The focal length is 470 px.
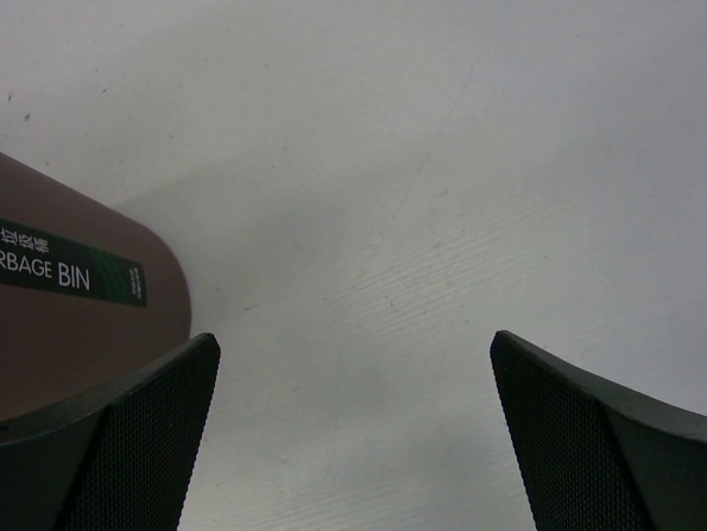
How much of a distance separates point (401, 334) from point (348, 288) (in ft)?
0.150

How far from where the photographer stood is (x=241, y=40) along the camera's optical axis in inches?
13.99

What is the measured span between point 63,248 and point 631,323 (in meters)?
0.307

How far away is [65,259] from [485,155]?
0.247 metres

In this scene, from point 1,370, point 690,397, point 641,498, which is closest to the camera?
point 641,498

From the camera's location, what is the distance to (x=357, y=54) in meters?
0.336

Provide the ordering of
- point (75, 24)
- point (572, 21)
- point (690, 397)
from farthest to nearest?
point (75, 24) > point (572, 21) > point (690, 397)

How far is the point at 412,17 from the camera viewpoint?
33.3 centimetres

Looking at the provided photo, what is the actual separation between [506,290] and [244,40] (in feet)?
0.867

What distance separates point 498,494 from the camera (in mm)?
272

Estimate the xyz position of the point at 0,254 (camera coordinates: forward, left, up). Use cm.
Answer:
(17.5, 13.2, 0.4)

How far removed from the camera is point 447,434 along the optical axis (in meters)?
0.283

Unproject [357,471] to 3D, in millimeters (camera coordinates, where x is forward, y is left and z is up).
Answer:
(290, -2, -129)

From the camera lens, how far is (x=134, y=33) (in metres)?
0.375

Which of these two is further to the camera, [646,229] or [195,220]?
[195,220]

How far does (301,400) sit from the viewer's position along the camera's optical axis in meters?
0.303

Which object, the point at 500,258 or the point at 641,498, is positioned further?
the point at 500,258

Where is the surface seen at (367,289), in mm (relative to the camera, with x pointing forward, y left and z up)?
(307, -9, -16)

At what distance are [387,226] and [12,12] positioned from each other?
1.231ft

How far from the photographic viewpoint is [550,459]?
0.333 feet

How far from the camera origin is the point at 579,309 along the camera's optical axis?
0.922 ft

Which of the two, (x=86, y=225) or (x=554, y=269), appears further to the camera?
(x=554, y=269)
